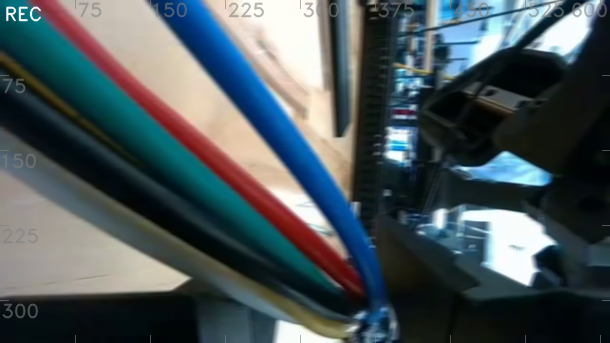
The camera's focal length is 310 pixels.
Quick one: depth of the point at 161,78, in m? 0.106 m.
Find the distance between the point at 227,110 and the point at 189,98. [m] Around 0.026 m, point to point.
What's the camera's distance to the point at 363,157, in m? Somewhere near 0.465 m.
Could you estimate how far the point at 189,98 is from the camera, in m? Roughly 0.120 m from the viewpoint.
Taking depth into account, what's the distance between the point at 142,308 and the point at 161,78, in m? My estimate is 0.093 m.
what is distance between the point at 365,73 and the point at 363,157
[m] They're about 0.128 m apart.
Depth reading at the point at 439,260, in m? 0.070 m or so.
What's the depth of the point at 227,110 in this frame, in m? Estimated at 0.145 m.
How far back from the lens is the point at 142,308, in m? Depth: 0.034 m.
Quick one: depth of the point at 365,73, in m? The point at 365,73 sits about 0.470 m away.
